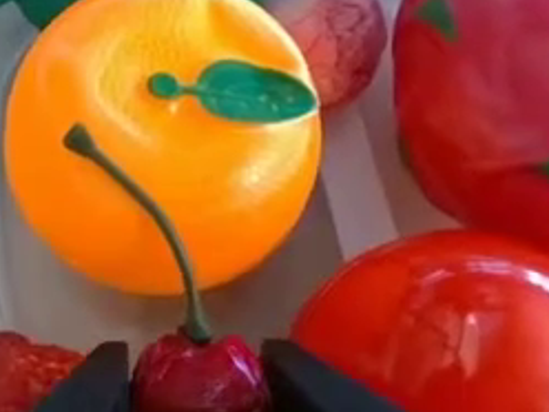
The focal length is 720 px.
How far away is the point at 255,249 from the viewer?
125 mm

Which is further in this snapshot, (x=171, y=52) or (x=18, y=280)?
(x=18, y=280)

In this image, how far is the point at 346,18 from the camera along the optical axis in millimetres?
160

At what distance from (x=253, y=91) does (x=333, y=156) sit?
0.166 ft

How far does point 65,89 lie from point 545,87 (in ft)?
0.253

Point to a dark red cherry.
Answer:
[200,410]

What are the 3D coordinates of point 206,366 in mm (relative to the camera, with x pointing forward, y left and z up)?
(93, 9, -21)

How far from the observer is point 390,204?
16.7 cm

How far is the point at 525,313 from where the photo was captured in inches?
4.50

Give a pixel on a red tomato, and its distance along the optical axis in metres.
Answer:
(477, 368), 0.111 metres

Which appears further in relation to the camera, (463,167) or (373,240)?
(373,240)

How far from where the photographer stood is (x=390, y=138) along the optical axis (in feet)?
0.563

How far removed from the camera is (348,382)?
3.60 inches

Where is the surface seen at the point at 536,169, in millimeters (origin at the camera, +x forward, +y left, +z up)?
(126, -41, 6)

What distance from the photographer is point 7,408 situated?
0.107 metres

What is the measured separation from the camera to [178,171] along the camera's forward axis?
11.6 cm

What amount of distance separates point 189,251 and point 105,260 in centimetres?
1.5

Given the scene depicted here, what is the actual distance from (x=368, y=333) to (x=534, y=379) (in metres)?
0.024
